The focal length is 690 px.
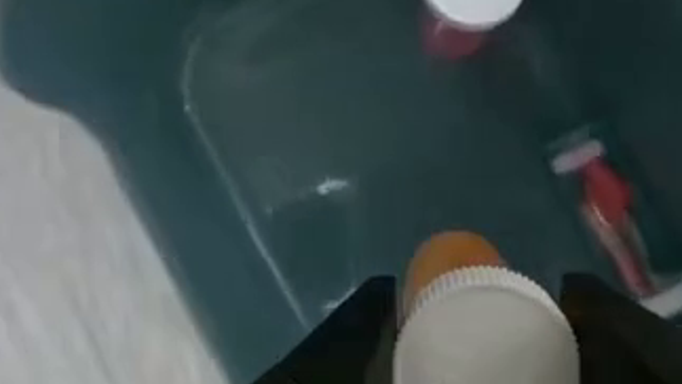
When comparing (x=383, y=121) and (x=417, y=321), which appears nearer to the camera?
(x=417, y=321)

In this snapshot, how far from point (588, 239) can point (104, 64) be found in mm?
151

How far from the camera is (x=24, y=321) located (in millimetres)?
238

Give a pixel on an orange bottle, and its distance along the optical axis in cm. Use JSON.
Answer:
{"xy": [480, 355], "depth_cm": 8.9}

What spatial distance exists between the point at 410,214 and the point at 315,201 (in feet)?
0.102

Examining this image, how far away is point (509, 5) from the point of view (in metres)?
0.161

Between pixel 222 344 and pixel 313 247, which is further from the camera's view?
pixel 313 247

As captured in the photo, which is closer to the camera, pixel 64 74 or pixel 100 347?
pixel 64 74

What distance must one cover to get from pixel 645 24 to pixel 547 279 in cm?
9.0

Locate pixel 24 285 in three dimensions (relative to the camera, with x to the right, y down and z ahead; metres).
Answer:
(-0.103, 0.031, 0.238)

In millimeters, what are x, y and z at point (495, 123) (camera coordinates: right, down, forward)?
(51, -22, 221)

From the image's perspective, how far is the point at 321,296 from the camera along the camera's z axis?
0.227 meters

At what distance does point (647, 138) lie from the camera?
0.191 m

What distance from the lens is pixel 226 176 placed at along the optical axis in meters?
0.227

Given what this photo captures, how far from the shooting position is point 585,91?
210 mm

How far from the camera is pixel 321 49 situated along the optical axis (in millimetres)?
224

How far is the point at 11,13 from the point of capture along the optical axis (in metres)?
0.156
